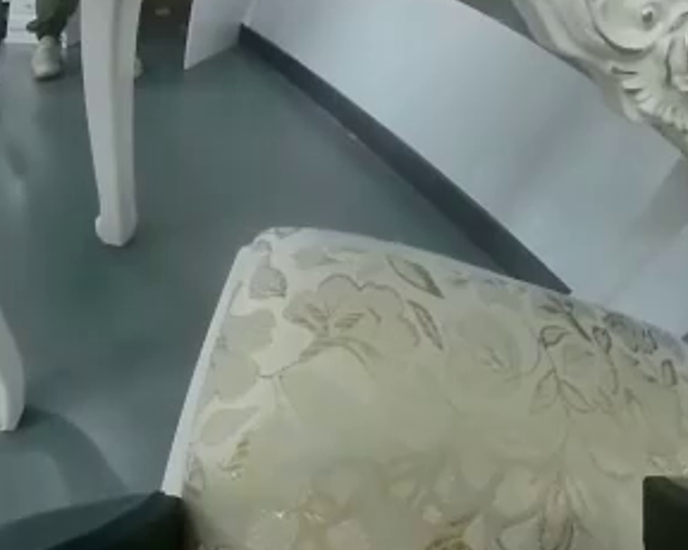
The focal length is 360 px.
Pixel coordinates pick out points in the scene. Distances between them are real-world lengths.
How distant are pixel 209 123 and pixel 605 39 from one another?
1147 millimetres

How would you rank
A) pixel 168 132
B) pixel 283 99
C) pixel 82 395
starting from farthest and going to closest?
1. pixel 283 99
2. pixel 168 132
3. pixel 82 395

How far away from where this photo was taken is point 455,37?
0.925 meters

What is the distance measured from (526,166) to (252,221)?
27.44 inches

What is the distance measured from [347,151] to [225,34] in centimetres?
94.9

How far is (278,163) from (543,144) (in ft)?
2.318

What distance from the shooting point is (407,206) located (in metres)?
1.045

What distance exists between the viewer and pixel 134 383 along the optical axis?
49.4 cm

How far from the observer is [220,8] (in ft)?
4.511

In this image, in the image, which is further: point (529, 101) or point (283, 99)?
point (283, 99)

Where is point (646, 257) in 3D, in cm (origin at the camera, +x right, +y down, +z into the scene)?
(57.7, -5.1, 55.2)

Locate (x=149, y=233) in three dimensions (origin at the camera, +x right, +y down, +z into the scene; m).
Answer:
(-0.386, -0.087, 0.702)

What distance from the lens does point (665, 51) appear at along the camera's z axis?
9.9 cm

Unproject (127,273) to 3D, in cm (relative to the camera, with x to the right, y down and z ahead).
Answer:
(-38.6, -0.9, 62.2)

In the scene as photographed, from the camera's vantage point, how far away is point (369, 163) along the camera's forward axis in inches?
45.62

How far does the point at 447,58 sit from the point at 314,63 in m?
0.609

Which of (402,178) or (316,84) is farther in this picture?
(316,84)

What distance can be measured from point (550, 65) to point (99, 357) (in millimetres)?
1110

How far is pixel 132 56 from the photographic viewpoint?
44.8 cm

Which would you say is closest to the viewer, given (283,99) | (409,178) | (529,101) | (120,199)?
(120,199)

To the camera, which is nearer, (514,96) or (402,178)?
(514,96)

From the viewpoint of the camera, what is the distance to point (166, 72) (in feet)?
4.102

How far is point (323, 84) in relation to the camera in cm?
134.3
